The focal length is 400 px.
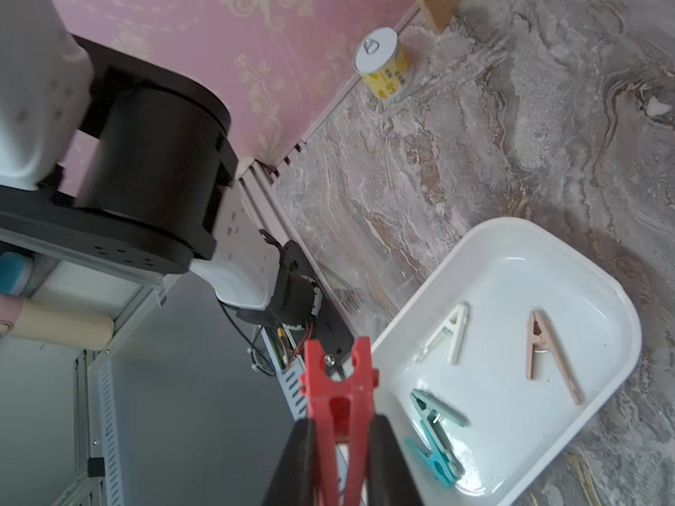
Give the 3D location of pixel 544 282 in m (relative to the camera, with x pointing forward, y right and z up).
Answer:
(0.399, 0.205, -0.026)

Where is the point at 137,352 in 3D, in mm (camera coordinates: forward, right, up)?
(772, -377, -171)

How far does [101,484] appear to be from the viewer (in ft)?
2.30

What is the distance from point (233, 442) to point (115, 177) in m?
0.47

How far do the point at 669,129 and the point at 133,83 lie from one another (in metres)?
0.47

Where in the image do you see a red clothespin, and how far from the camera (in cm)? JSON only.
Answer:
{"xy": [341, 412], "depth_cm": 10.0}

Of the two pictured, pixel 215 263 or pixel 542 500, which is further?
pixel 542 500

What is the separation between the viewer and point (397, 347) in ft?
1.41

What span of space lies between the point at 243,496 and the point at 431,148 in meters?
0.48

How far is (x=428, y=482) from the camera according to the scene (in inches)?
15.61

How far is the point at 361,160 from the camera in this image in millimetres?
596

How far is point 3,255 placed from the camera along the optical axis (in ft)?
2.53

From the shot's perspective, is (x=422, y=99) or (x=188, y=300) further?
(x=188, y=300)

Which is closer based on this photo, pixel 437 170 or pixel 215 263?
pixel 215 263

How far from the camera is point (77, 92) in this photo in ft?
0.60

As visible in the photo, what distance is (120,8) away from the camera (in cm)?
50.8

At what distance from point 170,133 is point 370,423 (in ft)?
0.58

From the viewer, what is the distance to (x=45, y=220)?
0.18m
